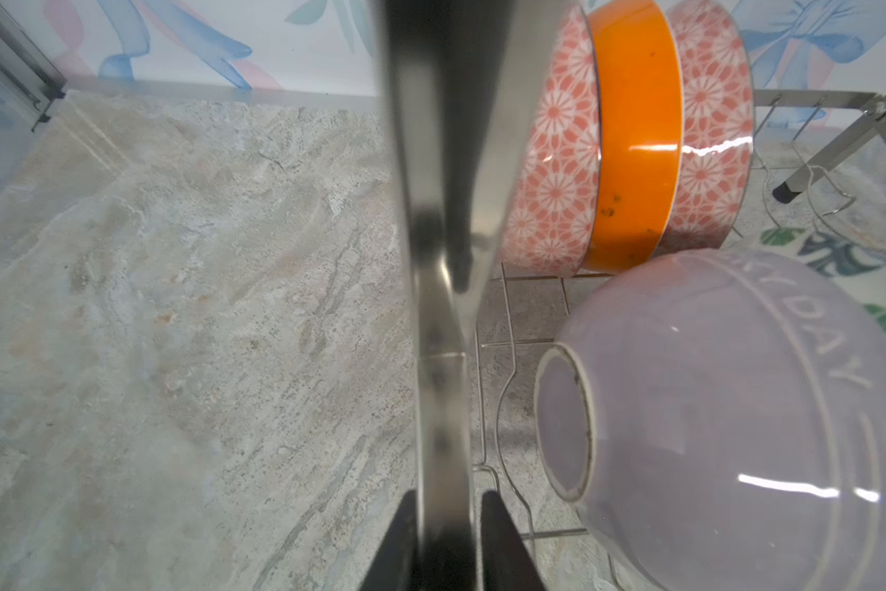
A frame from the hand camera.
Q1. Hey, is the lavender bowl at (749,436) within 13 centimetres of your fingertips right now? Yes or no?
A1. Yes.

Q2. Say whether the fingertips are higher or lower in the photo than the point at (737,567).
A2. Higher.

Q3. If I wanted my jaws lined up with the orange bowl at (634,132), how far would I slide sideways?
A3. Right 6.2 centimetres.

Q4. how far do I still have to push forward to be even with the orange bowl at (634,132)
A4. Roughly 6.9 centimetres.

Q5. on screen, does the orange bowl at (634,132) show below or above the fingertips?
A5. Above.

